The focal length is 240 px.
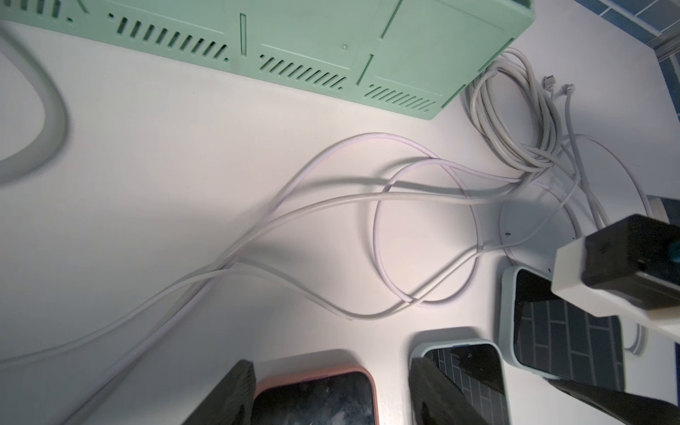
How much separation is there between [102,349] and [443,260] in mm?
213

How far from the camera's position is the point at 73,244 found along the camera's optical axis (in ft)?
0.383

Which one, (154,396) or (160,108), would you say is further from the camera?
(160,108)

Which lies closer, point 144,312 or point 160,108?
point 144,312

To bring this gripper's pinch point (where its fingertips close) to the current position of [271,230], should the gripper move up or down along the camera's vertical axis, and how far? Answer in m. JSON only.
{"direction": "up", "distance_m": 0.048}

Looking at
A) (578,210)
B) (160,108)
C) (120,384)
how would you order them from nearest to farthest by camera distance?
(120,384) < (160,108) < (578,210)

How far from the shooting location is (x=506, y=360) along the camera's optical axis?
183 millimetres

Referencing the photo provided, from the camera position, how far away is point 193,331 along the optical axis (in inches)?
4.92

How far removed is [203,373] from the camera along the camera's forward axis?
0.402ft

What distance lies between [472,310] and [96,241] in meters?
0.245

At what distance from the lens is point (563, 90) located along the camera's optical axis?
0.312 m

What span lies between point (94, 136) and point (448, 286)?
24.4 centimetres

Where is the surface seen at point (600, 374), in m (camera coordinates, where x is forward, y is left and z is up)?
(0.153, -0.173, -0.089)

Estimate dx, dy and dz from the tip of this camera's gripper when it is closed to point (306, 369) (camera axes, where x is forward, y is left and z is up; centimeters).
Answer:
(4.3, 1.5, -2.8)

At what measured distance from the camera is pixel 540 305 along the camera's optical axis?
0.190 m

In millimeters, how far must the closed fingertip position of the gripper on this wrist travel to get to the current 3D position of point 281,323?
54

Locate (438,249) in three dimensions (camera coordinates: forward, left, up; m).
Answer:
(0.189, -0.085, -0.018)

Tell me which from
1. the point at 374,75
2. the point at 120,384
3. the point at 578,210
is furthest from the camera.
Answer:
the point at 578,210

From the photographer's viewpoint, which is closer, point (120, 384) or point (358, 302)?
point (120, 384)

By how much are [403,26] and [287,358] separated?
19.2 centimetres

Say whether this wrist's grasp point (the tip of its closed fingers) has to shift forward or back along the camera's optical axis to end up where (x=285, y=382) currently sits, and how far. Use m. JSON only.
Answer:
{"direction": "forward", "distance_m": 0.033}

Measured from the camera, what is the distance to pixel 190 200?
0.453ft

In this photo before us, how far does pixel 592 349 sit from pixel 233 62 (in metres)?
0.300

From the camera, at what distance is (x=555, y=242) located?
9.43 inches

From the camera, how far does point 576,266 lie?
0.376 ft

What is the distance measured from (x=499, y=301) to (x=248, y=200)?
21.2cm

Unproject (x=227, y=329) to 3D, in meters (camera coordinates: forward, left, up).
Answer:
(0.130, 0.057, -0.053)
